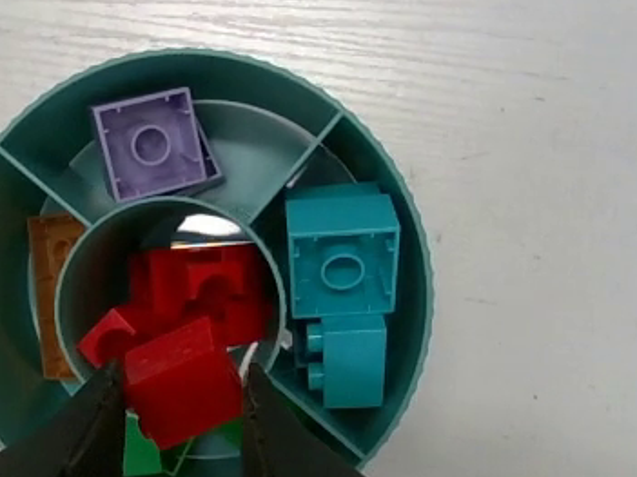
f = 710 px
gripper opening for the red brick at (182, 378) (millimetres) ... 21
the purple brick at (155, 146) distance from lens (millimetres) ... 234
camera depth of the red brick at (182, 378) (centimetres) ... 13.5
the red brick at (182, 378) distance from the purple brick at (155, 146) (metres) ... 0.120
